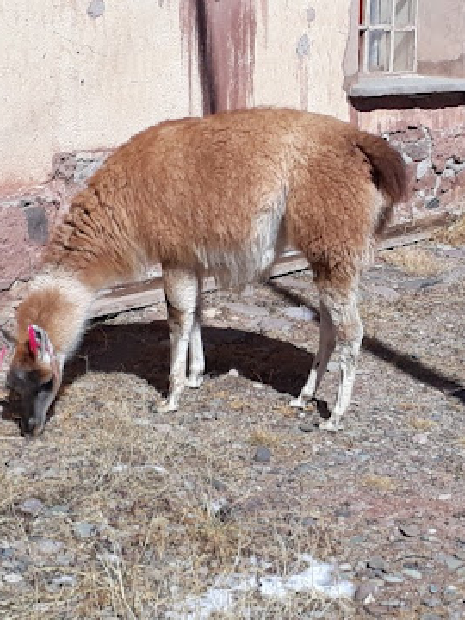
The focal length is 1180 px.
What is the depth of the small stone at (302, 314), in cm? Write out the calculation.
Edges: (281, 310), (317, 319)
True size ≈ 23.2 cm
Apparent size = √((317 - 281)² + (319 - 310)²) = 37 px
Distance = focal length · true size / apparent size = 1180 · 23.2 / 37 = 739.9 cm
